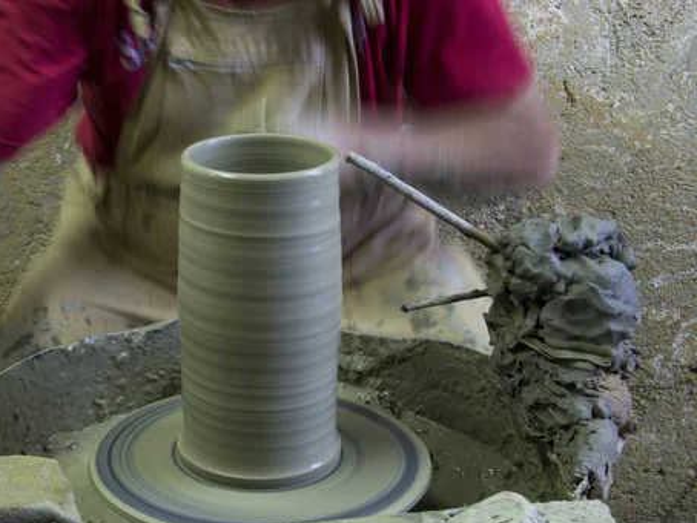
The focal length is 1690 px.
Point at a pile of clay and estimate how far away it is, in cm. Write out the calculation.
Pixel: (567, 342)
Endpoints: (554, 220), (582, 496)
Size in pixels = √((582 - 554)² + (496 - 220)²) = 277 px
True size ≈ 27.8 cm
Distance = focal length · true size / size in pixels = 1690 · 27.8 / 277 = 169.6 cm
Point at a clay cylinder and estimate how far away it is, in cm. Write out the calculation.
Pixel: (260, 310)
Endpoints: (257, 488), (260, 135)
Size in pixels = √((260 - 257)² + (488 - 135)²) = 353 px
True size ≈ 34.1 cm
Distance = focal length · true size / size in pixels = 1690 · 34.1 / 353 = 163.3 cm
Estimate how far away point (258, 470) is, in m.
1.678
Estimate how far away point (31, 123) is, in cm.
192.5
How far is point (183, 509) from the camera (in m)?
1.646
